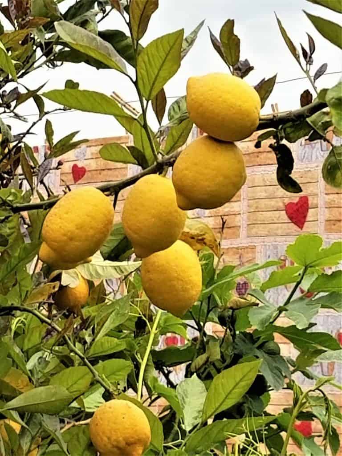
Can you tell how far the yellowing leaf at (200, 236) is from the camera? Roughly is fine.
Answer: It's roughly 153 centimetres from the lens.
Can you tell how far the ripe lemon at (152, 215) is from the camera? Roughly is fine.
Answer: It's roughly 121 centimetres from the lens.
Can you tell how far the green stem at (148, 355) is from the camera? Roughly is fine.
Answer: It's roughly 169 centimetres from the lens.
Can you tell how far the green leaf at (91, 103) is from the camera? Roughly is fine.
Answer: It's roughly 121 centimetres from the lens.
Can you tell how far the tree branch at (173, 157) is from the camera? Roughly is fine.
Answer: It's roughly 123 centimetres from the lens.
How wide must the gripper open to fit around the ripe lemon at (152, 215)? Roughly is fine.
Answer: I'd estimate 7 centimetres.
